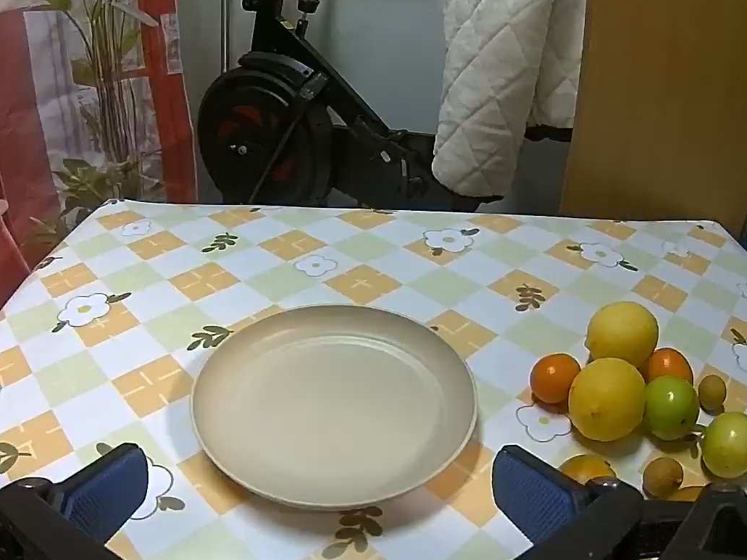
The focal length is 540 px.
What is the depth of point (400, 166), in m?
1.233
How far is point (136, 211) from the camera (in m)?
0.692
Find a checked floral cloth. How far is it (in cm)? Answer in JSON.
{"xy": [258, 266], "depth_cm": 55.6}
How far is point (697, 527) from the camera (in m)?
0.066
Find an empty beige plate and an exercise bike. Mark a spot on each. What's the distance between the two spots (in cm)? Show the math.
Empty beige plate: pixel (334, 404), depth ≈ 38.8 cm
Exercise bike: pixel (287, 107), depth ≈ 131.9 cm
Offset in the image plane ≈ 62.1 cm
Depth offset = 131.9 - 38.8 = 93.1 cm
Distance = sqrt(offset in the image plane^2 + depth offset^2) = sqrt(62.1^2 + 93.1^2) = 111.9 cm
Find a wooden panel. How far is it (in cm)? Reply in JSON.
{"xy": [678, 27], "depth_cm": 54.4}
